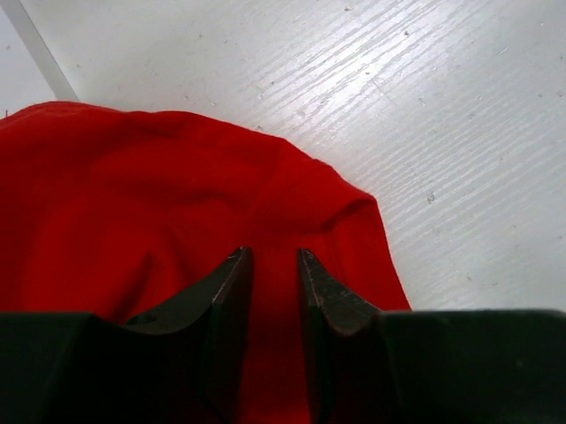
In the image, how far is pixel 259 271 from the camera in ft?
0.489

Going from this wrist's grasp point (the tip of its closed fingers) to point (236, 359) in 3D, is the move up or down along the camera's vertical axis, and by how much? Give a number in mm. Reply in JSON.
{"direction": "down", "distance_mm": 29}

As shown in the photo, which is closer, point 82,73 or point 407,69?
point 407,69

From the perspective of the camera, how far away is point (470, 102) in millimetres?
145

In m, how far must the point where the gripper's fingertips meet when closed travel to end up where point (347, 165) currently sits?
0.052

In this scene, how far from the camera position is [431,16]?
0.146 m

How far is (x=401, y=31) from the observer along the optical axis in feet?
0.485

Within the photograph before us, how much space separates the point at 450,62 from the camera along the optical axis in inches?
5.73

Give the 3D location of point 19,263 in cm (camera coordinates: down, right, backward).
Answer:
(1.8, -10.1, -13.0)

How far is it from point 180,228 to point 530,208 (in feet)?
0.482

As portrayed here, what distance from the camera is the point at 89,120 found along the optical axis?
133mm

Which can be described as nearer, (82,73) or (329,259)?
(329,259)

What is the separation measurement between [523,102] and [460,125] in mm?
26

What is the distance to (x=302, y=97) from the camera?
0.156 meters

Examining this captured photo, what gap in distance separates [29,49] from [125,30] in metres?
0.042

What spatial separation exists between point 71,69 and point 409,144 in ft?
0.555

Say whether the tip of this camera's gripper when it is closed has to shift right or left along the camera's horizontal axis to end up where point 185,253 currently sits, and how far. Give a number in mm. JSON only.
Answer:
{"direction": "left", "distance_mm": 36}

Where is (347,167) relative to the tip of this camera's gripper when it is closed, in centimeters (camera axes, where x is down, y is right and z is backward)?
(-3.8, 3.3, -0.5)

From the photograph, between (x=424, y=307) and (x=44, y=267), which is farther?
(x=424, y=307)

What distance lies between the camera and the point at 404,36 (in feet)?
0.485

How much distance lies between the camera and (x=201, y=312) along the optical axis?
79 millimetres

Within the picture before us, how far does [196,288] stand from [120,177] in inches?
2.79

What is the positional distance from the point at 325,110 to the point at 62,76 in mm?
132

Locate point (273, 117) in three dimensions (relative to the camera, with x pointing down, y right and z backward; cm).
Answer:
(-4.5, -0.5, -15.8)

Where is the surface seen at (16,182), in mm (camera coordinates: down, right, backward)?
(-13, -102, -130)
